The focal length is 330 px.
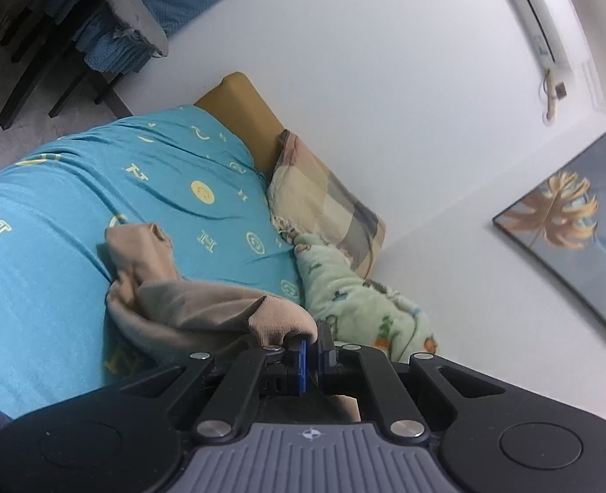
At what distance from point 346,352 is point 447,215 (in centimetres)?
168.6

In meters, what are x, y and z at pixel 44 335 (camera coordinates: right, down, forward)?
(-0.238, 0.080, 0.225)

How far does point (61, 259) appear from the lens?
0.943 ft

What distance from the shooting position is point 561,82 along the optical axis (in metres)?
1.297

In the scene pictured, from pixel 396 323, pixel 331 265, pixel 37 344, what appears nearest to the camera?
pixel 37 344

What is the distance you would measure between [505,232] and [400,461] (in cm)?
149.0

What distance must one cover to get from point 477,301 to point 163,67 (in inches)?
64.85

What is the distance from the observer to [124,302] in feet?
1.012

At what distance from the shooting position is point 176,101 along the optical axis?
4.269ft

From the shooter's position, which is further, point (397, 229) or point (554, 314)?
point (397, 229)

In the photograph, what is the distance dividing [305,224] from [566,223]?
3.570 feet

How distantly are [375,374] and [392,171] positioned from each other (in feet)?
5.117

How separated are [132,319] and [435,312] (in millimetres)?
1183

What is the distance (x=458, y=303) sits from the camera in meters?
1.183

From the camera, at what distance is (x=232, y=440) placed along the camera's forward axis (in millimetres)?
57

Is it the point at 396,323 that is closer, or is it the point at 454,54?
the point at 396,323

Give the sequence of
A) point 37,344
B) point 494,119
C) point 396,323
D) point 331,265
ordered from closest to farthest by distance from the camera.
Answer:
point 37,344 → point 396,323 → point 331,265 → point 494,119

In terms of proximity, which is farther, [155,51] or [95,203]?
[155,51]

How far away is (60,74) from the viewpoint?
0.990 metres

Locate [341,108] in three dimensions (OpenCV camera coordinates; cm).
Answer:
(17.0, -61.9, 137.9)

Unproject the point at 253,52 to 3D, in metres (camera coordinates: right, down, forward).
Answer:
(-0.217, -0.838, 1.234)

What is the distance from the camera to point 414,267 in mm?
1495

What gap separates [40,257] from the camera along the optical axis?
0.857 feet
